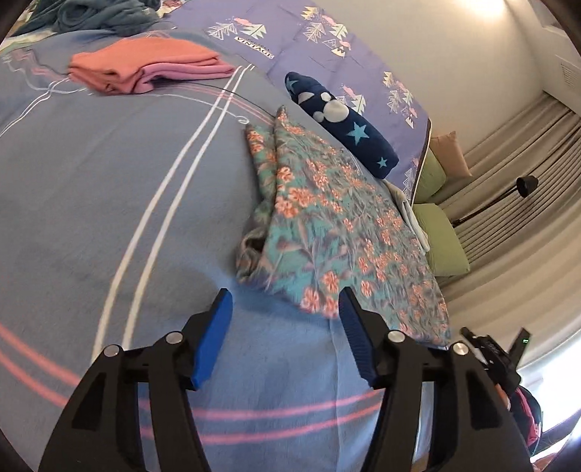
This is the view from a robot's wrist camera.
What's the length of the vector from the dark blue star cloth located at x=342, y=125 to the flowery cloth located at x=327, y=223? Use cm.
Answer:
The distance is about 40.9 cm.
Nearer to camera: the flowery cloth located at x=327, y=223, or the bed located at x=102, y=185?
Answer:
Should be the bed.
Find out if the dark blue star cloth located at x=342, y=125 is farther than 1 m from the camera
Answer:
no
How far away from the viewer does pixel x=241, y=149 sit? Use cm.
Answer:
The depth is 21.0 cm.
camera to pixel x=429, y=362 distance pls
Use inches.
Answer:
2.5 in from the camera.
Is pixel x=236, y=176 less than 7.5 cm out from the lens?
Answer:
no
